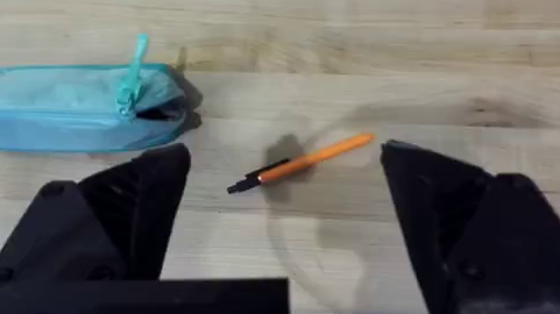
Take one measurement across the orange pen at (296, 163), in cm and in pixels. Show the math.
Real size ≈ 14.5 cm
Edge pixels: (227, 190), (372, 134)
Size in pixels = √((372 - 227)² + (190 - 134)²) = 155 px
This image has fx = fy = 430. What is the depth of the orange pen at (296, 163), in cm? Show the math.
Distance = focal length · real size / size in pixels = 430 · 14.5 / 155 = 40.2 cm
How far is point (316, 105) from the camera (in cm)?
40.7
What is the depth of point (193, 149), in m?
0.416
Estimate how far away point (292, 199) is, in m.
0.403
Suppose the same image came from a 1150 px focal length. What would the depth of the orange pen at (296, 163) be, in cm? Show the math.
Distance = focal length · real size / size in pixels = 1150 · 14.5 / 155 = 107.6 cm
